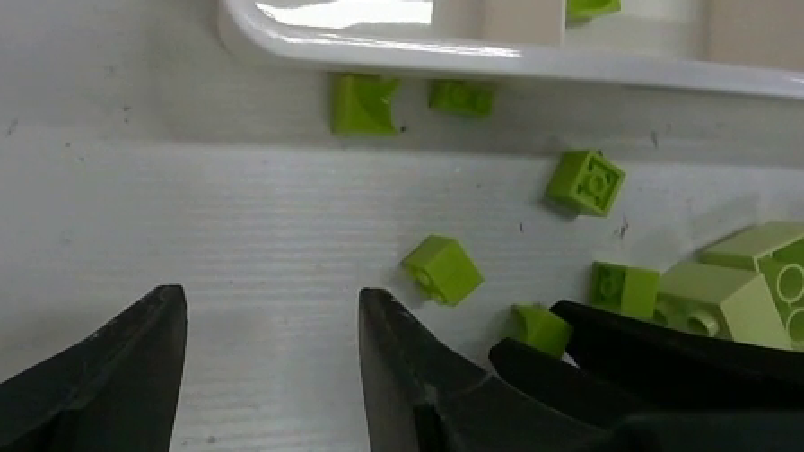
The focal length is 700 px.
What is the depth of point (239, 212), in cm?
19.9
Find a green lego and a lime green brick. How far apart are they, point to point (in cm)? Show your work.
Green lego: at (438, 264), depth ≈ 20.2 cm
Lime green brick: at (585, 183), depth ≈ 21.9 cm
Offset in the image plane ≈ 5.5 cm
Depth offset = 21.9 - 20.2 = 1.7 cm
Total distance = √(offset in the image plane² + depth offset²) = √(5.5² + 1.7²) = 5.8 cm
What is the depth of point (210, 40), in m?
0.193
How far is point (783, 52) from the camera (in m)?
0.208
